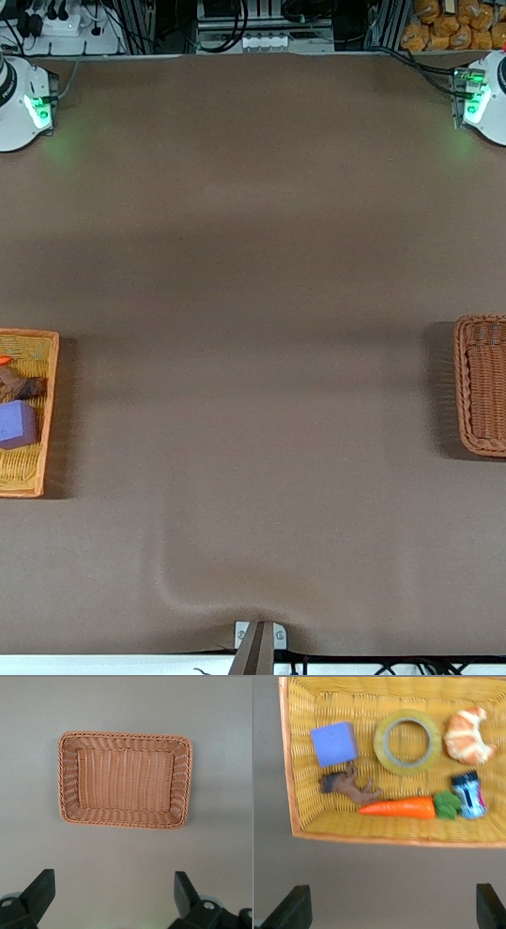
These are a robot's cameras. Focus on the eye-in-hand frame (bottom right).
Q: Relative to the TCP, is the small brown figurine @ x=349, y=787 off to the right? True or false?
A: false
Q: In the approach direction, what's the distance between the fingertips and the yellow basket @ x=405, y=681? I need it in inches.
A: 12.1
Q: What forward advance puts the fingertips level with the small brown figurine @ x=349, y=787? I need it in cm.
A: 33.6
